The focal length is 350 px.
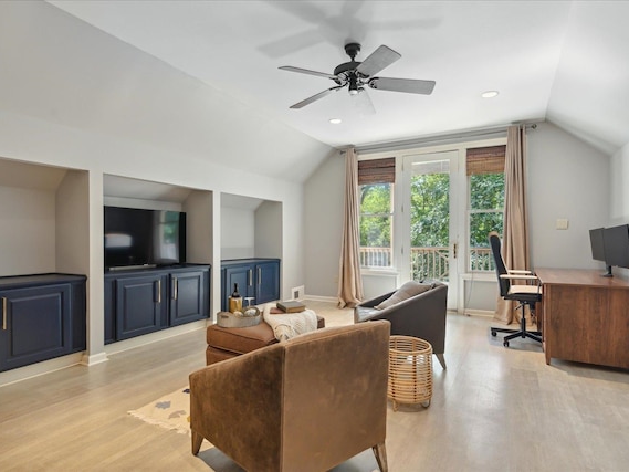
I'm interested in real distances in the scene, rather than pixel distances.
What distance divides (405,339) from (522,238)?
288cm

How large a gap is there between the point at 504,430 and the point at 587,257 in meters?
3.44

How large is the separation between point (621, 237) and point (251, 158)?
173 inches

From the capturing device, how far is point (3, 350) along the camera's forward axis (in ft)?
9.57

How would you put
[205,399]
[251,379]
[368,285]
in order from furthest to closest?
1. [368,285]
2. [205,399]
3. [251,379]

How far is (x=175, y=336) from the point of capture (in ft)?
14.2

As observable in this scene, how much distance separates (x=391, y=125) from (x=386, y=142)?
35.3 inches

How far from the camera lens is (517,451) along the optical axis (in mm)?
1923

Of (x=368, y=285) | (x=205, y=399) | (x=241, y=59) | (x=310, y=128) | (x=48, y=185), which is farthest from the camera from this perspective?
(x=368, y=285)

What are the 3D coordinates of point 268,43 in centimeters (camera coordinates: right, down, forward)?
(-36, -152, 282)

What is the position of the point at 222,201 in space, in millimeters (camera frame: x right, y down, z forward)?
(-1444, -543, 5673)

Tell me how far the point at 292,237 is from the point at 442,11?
14.7 feet

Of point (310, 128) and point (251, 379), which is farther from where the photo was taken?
point (310, 128)

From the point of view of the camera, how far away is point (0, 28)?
2452 mm

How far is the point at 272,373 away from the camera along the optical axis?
1366 millimetres

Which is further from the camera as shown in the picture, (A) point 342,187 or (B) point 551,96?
(A) point 342,187

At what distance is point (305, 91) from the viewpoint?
369cm

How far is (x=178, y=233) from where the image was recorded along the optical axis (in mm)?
4817

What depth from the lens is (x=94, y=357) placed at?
11.3ft

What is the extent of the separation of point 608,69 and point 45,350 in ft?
16.7

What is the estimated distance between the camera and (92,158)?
3466 mm

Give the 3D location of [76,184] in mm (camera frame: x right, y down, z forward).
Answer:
(-2316, -508, 3565)

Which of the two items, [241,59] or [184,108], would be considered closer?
[241,59]
